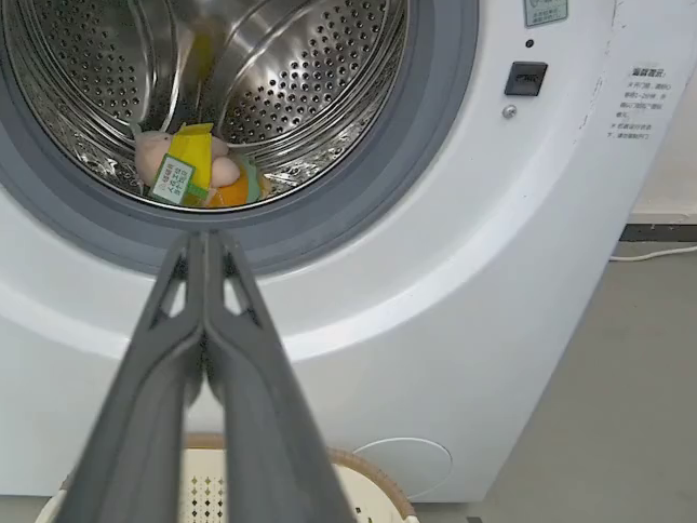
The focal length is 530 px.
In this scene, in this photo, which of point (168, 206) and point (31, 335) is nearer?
point (31, 335)

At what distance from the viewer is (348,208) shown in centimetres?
40.0

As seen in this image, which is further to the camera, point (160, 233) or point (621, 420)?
point (621, 420)

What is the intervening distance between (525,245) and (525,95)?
109mm

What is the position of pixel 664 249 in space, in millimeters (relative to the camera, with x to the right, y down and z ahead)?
(592, -28, 1167)

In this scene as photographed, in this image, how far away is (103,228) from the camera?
37.2 centimetres

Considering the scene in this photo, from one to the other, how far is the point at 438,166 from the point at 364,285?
112 millimetres

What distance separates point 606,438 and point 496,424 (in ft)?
1.012

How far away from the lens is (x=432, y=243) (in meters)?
0.431

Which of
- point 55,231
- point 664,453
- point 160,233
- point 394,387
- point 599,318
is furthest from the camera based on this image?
point 599,318

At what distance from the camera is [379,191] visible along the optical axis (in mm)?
395

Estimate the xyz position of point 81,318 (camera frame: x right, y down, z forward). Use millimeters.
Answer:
(-222, 51, 413)

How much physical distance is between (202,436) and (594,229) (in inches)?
14.34

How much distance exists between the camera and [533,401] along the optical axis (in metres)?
0.536

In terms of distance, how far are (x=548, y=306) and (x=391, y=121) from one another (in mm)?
195

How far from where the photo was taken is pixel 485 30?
1.127 feet

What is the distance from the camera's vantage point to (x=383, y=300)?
1.485 ft

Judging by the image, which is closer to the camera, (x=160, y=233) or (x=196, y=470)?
(x=160, y=233)

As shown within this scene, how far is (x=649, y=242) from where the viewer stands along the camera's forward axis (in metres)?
1.178

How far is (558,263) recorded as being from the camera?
0.438 m

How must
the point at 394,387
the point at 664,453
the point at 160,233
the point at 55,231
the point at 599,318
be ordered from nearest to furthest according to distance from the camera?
the point at 55,231 < the point at 160,233 < the point at 394,387 < the point at 664,453 < the point at 599,318

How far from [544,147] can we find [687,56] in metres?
0.093

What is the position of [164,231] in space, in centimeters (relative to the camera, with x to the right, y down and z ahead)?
(-15.4, -2.3, 42.8)
